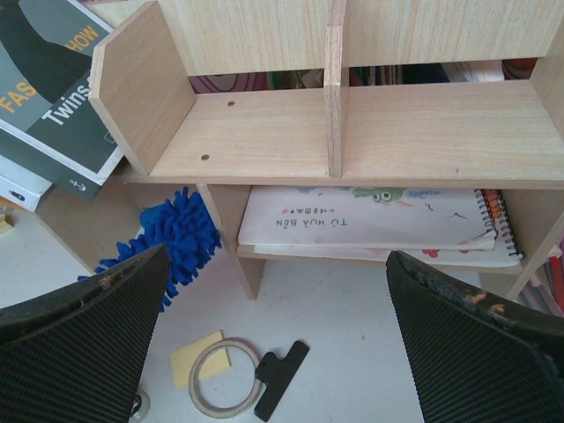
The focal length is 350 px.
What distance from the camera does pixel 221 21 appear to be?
1.143 feet

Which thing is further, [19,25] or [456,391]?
[19,25]

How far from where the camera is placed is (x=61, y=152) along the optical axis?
0.951 feet

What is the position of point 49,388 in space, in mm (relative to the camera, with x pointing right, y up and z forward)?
(-49, -37, 74)

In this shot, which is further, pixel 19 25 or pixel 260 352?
pixel 260 352

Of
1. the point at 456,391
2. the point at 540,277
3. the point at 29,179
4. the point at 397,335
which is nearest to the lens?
the point at 456,391

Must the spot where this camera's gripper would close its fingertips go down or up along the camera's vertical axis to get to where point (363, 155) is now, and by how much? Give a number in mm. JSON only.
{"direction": "up", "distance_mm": 71}

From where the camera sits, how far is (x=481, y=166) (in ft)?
0.932

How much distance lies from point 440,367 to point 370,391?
359 millimetres

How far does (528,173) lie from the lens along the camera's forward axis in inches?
10.70

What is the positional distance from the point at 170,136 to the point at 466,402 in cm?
35.6

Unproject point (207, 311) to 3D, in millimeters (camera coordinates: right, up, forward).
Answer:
(-108, -142, 514)

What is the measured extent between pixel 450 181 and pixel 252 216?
0.767 feet

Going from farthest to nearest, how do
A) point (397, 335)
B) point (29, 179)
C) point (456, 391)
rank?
point (397, 335) > point (29, 179) > point (456, 391)

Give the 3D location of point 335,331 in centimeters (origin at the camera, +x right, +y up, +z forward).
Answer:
(7.3, -15.6, 46.7)

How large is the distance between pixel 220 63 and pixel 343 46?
0.180 m

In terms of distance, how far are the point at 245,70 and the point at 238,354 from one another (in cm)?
35.6

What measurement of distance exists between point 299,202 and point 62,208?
0.324 m

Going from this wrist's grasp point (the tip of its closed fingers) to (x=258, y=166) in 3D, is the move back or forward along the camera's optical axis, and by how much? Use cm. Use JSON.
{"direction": "forward", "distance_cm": 17.7}

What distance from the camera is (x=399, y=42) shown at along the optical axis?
0.331m

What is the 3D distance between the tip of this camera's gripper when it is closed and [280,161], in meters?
0.189

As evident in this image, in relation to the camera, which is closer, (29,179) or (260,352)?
(29,179)

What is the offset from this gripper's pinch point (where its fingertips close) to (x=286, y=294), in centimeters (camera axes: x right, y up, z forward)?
(1.0, -9.9, 36.3)

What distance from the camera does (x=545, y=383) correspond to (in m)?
0.062

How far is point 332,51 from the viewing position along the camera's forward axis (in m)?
0.238

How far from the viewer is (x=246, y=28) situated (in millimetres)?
350

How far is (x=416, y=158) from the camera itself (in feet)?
0.987
